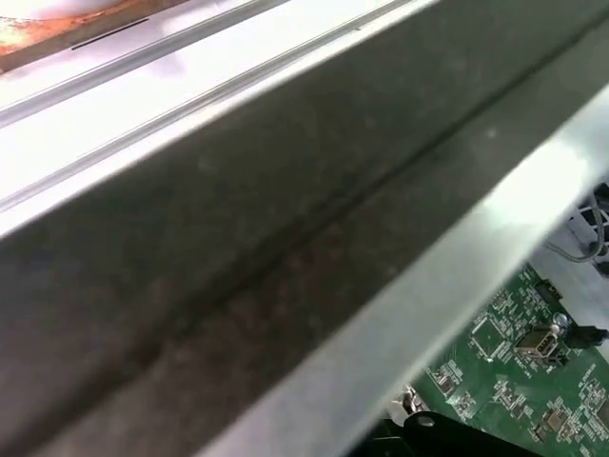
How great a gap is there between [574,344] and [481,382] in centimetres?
6.1

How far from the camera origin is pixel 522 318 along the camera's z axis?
0.199 metres

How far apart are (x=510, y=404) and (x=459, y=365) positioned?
33 mm

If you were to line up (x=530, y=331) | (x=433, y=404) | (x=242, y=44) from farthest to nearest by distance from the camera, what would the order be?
(x=242, y=44), (x=530, y=331), (x=433, y=404)

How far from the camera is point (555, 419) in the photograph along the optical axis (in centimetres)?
18.9

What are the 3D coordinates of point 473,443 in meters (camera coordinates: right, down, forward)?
(0.052, 0.065, 0.116)

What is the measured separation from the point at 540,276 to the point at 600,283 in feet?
0.204

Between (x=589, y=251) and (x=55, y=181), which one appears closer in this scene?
(x=55, y=181)

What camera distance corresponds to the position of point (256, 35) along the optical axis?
0.741 ft

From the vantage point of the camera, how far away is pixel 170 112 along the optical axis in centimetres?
20.1

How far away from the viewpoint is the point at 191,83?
208 mm

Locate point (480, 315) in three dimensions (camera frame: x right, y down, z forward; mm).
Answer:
(90, 43, 193)

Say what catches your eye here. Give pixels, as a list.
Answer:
- case [285, 238]

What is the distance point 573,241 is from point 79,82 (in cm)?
30.6

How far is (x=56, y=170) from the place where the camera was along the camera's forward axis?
17.9 centimetres

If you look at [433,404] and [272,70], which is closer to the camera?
[433,404]

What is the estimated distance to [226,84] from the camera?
0.699 ft

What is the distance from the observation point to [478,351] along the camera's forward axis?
0.187 metres
